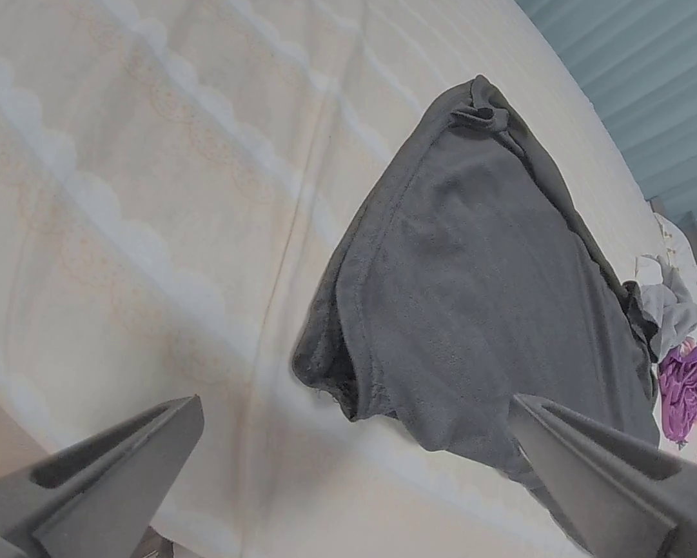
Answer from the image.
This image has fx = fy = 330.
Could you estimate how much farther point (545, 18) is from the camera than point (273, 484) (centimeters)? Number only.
90.2

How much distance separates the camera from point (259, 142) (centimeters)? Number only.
15.7

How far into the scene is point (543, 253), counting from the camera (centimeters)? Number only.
29.2

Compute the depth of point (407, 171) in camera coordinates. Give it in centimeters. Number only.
20.6

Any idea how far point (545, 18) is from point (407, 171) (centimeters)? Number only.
153.7

